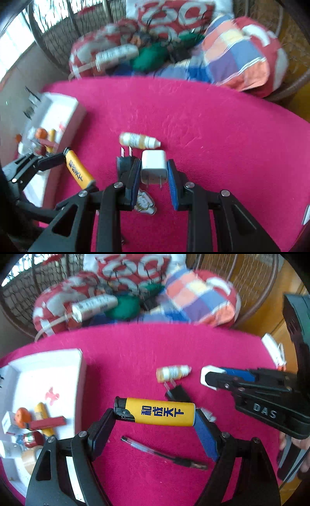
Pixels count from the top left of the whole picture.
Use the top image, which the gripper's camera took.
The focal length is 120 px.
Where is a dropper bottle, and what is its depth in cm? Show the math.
Position in the image: (138, 140)
Edge pixels: (118, 138), (161, 144)
Span in the image = sqrt((161 - 118)^2 + (144 - 138)^2) = 43 px
Real span: about 6.3 cm
Distance from the camera = focal length * real span / span in the image = 120 * 6.3 / 43 = 17.6 cm
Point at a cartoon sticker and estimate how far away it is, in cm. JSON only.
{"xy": [144, 203], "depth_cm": 13.2}
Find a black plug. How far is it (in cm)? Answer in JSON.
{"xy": [124, 164], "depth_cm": 15.1}
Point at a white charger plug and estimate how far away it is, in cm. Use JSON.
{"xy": [154, 167], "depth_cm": 10.2}
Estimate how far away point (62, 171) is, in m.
0.19
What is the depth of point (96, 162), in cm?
18.3
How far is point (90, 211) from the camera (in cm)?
5.5
